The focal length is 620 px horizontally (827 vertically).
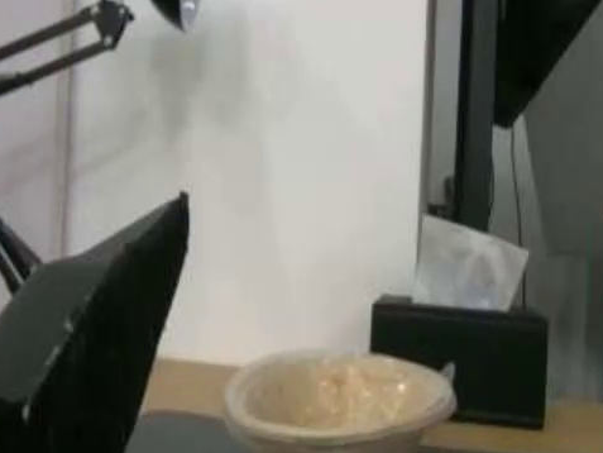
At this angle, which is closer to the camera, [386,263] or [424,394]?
[424,394]

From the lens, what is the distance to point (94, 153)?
0.978 m

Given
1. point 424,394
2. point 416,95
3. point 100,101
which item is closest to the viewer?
point 424,394

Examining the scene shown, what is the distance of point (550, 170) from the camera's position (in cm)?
197.3

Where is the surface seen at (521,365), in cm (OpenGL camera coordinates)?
(24.6, -11.6, -66.1)

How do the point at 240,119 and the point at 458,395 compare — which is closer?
the point at 458,395

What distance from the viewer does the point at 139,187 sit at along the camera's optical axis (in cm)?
95.8

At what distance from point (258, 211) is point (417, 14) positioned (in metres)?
0.312

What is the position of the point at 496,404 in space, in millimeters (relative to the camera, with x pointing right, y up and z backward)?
(218, -149, -663)

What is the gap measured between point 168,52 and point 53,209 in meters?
0.244

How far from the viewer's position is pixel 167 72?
0.951 meters

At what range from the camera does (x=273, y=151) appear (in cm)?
90.6

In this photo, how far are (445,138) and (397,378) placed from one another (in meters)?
2.287

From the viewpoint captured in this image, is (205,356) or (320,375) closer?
(320,375)

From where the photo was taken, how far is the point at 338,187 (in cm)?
88.0

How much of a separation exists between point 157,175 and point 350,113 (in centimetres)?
30.1

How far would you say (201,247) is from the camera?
93.6 centimetres

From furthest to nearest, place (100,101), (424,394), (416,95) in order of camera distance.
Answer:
(100,101) → (416,95) → (424,394)

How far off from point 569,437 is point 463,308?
0.522 ft

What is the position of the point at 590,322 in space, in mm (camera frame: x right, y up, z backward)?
(1321, -326, -2660)

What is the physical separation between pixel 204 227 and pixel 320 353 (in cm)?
44.2

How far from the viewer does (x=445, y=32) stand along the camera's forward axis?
8.783ft

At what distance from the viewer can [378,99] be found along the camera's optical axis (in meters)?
0.868
